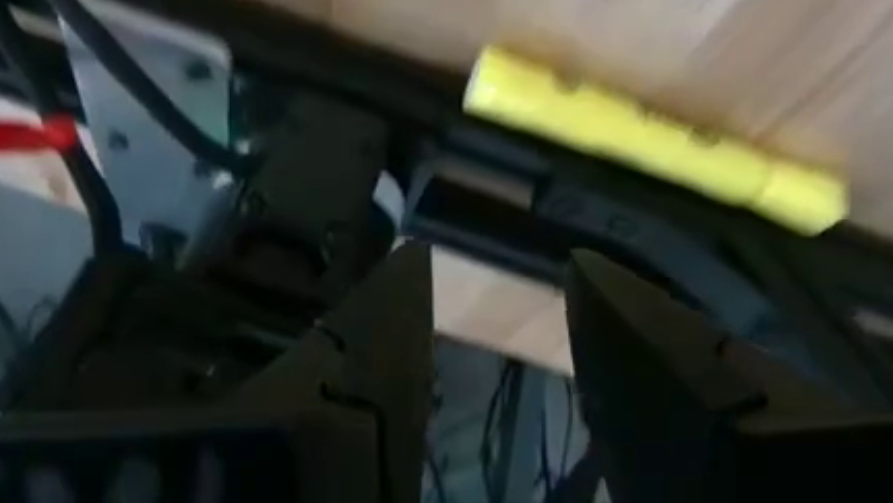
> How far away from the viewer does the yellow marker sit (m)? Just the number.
0.196
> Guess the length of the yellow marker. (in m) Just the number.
0.121
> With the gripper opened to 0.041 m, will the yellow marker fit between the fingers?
yep
